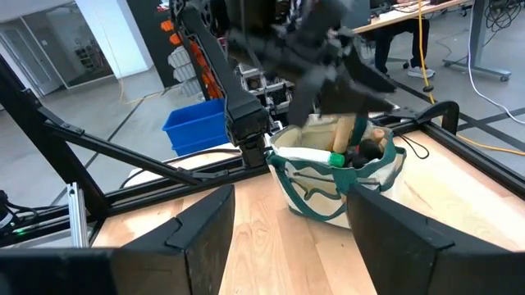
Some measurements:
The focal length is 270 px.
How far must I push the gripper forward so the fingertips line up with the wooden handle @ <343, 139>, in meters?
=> Approx. 0.235 meters.
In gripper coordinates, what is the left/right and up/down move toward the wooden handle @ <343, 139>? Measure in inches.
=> Go 3.7 inches to the right and 2.1 inches down.
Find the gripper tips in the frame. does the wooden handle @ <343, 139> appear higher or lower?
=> The wooden handle @ <343, 139> is higher in the frame.
